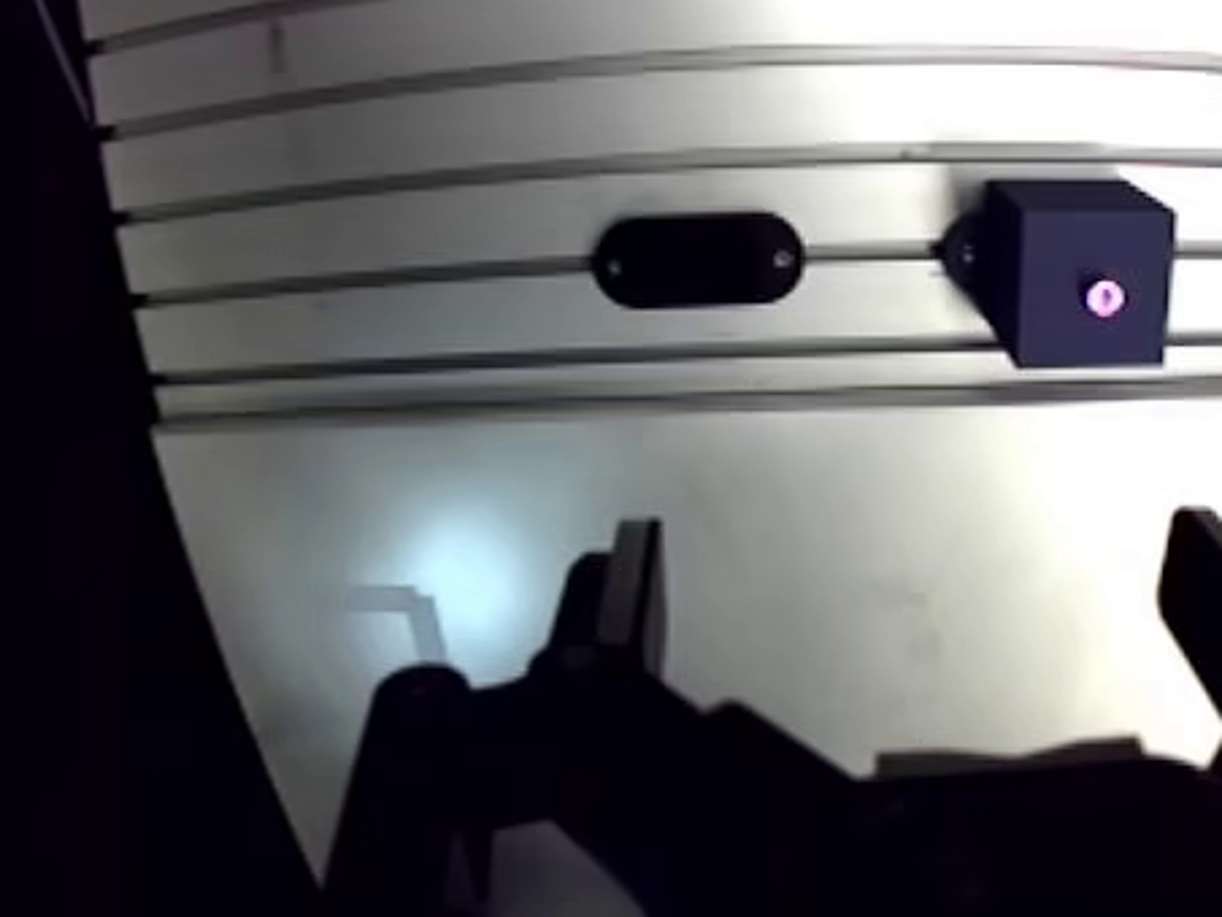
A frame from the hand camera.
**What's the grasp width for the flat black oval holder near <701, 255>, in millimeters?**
45 mm

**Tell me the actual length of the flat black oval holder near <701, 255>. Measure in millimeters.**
106 mm

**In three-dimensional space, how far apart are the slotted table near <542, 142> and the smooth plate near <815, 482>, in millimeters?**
230 mm

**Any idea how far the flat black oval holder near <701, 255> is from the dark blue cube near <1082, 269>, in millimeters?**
181 mm

